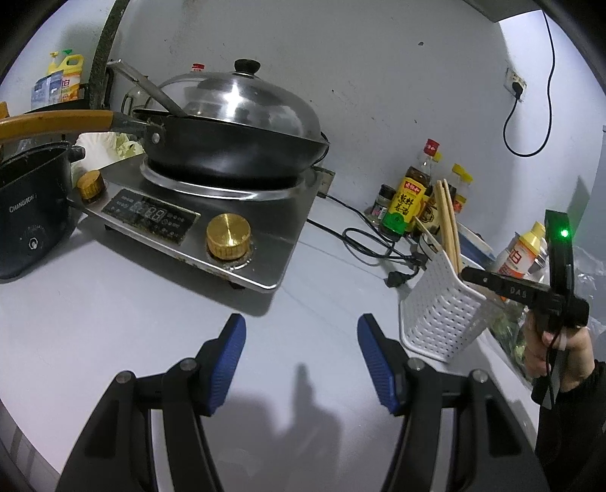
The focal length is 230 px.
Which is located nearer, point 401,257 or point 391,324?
point 391,324

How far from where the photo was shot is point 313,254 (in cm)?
37.6

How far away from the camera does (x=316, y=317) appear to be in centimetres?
26.7

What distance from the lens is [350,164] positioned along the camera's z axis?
1.873ft

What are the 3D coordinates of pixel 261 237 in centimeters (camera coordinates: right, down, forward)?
(-3.7, -2.0, 22.4)

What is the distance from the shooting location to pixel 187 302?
8.84 inches

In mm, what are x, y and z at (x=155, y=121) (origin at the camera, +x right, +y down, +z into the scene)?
(-151, -143, 177)

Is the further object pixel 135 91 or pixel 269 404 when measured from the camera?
pixel 135 91

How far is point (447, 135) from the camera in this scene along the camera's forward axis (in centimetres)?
47.1

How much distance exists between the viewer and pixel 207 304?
23.3cm

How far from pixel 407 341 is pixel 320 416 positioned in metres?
0.153

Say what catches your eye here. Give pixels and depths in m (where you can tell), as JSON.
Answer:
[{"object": "induction cooker", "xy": [212, 220]}, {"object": "black pot", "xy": [32, 212]}, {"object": "chopsticks", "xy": [449, 227], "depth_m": 0.252}, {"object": "lidded black wok", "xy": [235, 136], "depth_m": 0.204}]

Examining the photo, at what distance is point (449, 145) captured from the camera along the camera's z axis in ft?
1.590

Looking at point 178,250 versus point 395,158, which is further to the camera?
point 395,158

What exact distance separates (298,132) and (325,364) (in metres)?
0.285

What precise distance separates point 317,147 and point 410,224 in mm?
370

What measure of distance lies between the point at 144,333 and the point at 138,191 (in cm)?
16.9

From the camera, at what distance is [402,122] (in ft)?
1.588
